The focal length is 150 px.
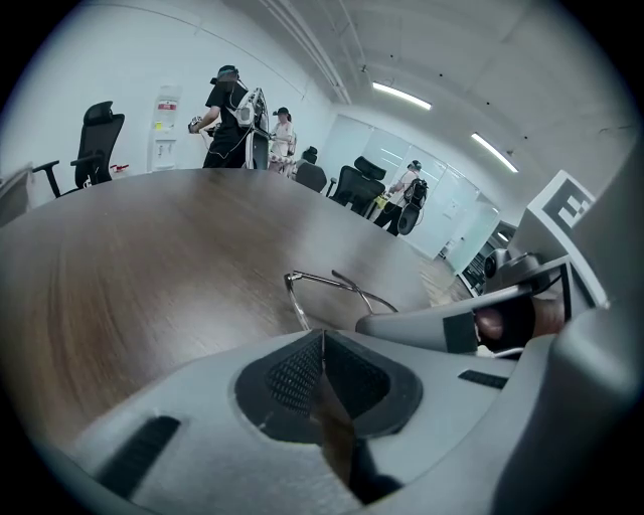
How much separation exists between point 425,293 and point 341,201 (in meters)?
1.566

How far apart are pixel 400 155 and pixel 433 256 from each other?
277.1 centimetres

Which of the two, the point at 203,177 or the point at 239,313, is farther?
the point at 203,177

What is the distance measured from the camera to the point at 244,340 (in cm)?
11.4

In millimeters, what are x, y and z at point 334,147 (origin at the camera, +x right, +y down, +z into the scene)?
(379, -2818, 3526)

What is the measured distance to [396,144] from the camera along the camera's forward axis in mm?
2975

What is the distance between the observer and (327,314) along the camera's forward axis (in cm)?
17.4

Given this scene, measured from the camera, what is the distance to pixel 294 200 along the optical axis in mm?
456

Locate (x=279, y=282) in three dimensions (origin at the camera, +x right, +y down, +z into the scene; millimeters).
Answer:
(-51, 36, 184)

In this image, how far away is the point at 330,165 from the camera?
374.4cm

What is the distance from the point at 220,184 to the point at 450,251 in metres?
5.072

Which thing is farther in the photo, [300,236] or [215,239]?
[300,236]

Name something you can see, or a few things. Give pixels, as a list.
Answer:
- glasses (312, 277)

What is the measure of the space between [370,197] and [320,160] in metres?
3.030

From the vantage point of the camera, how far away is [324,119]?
3093 millimetres

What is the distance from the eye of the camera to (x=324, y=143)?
3.574 m

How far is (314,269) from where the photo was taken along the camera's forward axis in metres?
0.232

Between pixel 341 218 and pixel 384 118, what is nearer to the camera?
pixel 341 218
